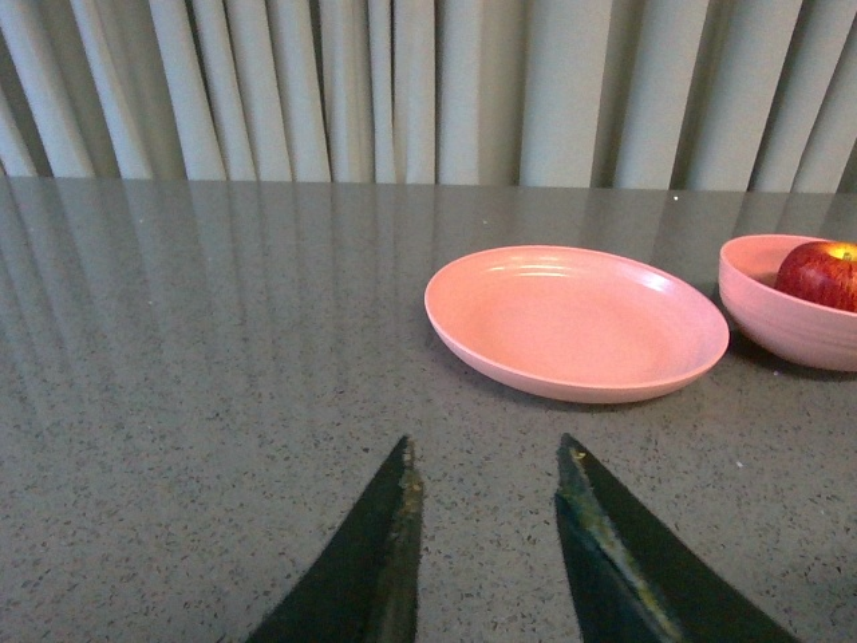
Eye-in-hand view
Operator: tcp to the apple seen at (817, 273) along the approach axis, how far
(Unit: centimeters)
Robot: about 23.4 centimeters
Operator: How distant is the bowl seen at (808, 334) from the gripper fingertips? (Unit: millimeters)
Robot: about 290 millimeters
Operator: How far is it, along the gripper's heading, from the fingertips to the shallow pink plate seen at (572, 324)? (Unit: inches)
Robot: about 9.8 inches
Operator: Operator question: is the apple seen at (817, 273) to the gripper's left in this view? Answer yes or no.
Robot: no
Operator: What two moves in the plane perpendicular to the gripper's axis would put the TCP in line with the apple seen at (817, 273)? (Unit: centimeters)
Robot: 24.1 centimeters right, then 7.0 centimeters down
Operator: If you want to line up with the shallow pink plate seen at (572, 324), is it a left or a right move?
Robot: right
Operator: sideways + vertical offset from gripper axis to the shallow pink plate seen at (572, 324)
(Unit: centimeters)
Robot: 9.2 centimeters right, then 11.5 centimeters down
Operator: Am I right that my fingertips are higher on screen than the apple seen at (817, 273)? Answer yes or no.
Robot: no
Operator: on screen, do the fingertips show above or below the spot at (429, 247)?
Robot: below
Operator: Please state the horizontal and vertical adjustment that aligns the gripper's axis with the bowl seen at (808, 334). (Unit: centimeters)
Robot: 20.9 centimeters right, then 8.4 centimeters down
